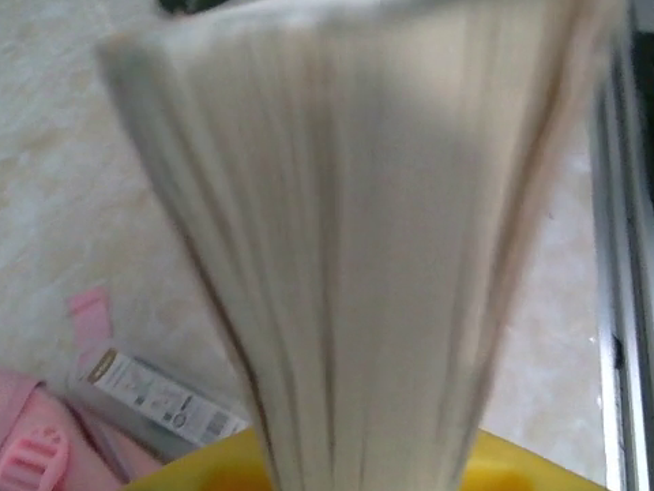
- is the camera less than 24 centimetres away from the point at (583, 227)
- no
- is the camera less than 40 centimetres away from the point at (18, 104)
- no
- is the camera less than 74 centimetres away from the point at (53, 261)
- yes
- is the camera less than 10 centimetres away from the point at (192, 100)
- yes
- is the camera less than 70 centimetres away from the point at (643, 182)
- yes
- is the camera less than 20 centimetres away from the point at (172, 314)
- no
